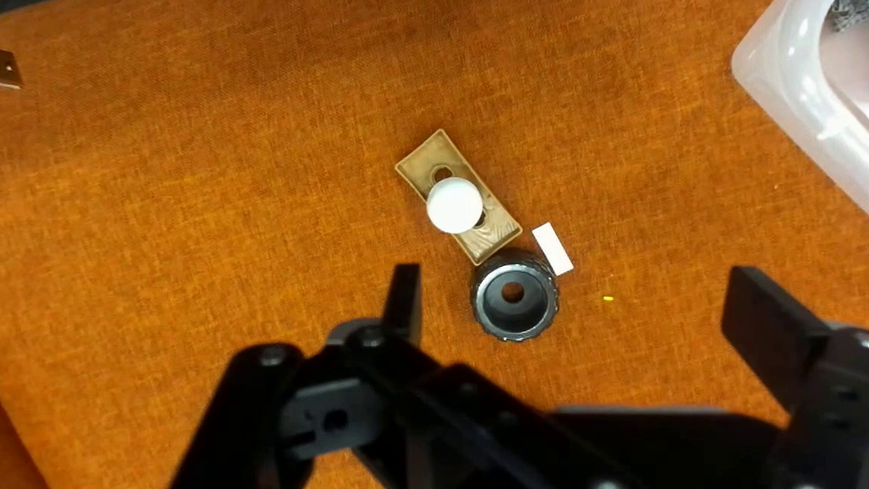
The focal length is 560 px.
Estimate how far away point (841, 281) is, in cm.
40.0
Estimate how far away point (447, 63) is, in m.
0.374
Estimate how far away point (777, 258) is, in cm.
39.7
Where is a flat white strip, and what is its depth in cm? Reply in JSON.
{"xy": [552, 249], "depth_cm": 39.6}
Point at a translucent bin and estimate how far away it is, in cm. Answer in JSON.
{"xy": [846, 138], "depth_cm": 24.7}
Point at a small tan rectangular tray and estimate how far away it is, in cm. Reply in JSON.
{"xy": [491, 233], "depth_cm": 38.8}
